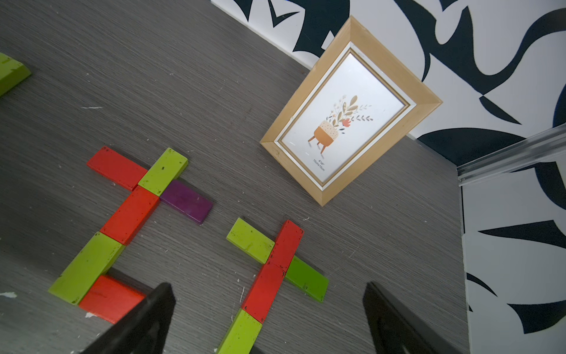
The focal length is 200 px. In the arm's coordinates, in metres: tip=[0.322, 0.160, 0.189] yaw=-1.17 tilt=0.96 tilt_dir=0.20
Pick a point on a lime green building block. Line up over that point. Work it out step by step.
Lime green building block: pixel (238, 341)
Spot straight below the gripper: (234, 287)
Offset right in the image ≈ 0.008 m
Offset up in the image ≈ -0.049 m
Image right, in the arm's axes = (cos(yaw), sin(yaw)) = (cos(-1.17), sin(-1.17)) = (0.390, -0.921)
Image up, in the arm's axes = (-sin(yaw), cos(yaw)) = (0.921, 0.390)
Move = offset right × image right + offset up × image up = 0.008 × (0.390, -0.921) + (-0.049) × (0.921, 0.390) = (-0.042, -0.026) m
Target = tip + move = (0.322, 0.160) + (-0.042, -0.026) = (0.280, 0.134) m
Distance to move = √((-0.042)² + (-0.026)²) = 0.049 m
Lined up before moving (within 0.02 m)? 0.049 ≥ 0.02, so no
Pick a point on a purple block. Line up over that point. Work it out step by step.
Purple block: pixel (179, 197)
Spot straight below the gripper: (234, 287)
Offset right in the image ≈ -0.081 m
Offset up in the image ≈ 0.094 m
Image right, in the arm's axes = (cos(yaw), sin(yaw)) = (cos(-1.17), sin(-1.17)) = (0.390, -0.921)
Image up, in the arm's axes = (-sin(yaw), cos(yaw)) = (0.921, 0.390)
Move = offset right × image right + offset up × image up = -0.081 × (0.390, -0.921) + 0.094 × (0.921, 0.390) = (0.055, 0.111) m
Target = tip + move = (0.322, 0.160) + (0.055, 0.111) = (0.377, 0.271) m
Distance to move = √(0.055² + 0.111²) = 0.124 m
Lined up before moving (within 0.02 m)? 0.124 ≥ 0.02, so no
